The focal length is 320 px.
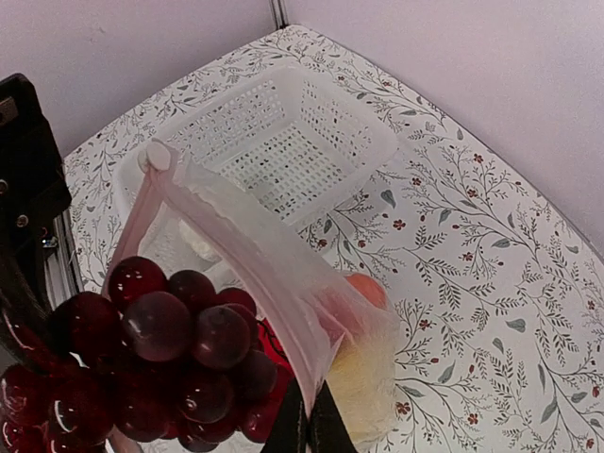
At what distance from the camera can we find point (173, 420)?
86 millimetres

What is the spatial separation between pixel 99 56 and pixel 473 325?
0.882m

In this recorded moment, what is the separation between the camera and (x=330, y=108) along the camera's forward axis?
453 millimetres

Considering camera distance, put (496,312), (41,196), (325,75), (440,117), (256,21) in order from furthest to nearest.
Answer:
(256,21) > (325,75) > (440,117) > (496,312) > (41,196)

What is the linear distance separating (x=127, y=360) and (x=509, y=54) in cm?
52.4

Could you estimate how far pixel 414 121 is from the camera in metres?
0.525

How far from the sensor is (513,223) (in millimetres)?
410

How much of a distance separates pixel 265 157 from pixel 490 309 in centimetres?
41.0

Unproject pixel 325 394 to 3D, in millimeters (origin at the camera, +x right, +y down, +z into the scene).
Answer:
(6, 46, 80)

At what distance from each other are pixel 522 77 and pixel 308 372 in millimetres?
487

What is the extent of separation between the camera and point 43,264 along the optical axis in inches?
3.98

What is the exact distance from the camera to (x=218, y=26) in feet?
2.314

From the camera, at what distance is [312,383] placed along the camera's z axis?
83 millimetres

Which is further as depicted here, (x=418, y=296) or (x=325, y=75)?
(x=325, y=75)

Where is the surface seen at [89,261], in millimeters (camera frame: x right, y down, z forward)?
(-374, 65, 475)

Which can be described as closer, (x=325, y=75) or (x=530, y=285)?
(x=530, y=285)

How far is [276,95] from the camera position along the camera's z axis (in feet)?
1.664

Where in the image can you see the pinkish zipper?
(246, 269)
